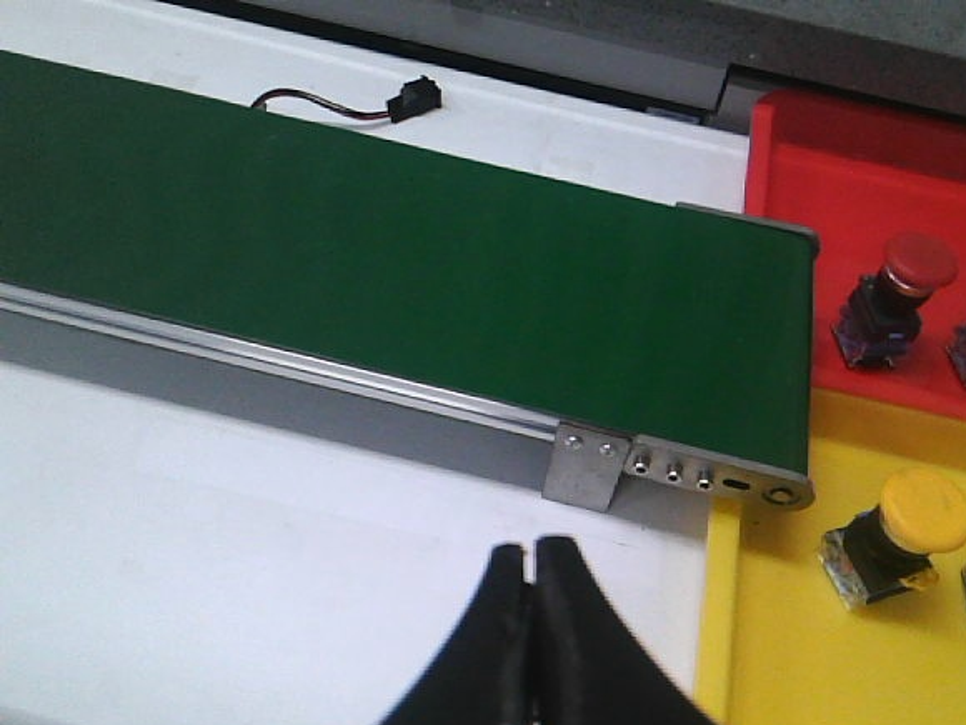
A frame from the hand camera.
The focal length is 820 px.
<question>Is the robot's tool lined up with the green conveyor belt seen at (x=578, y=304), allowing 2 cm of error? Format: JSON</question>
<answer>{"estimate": false}</answer>
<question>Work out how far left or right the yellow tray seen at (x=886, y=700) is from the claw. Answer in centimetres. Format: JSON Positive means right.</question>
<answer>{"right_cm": 15.3}</answer>
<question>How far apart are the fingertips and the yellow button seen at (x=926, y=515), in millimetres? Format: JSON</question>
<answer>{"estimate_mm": 271}</answer>
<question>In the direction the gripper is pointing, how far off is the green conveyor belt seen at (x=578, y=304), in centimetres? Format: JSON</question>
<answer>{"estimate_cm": 28.4}</answer>
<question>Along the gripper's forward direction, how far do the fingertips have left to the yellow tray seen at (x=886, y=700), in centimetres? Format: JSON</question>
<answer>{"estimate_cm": 19.5}</answer>
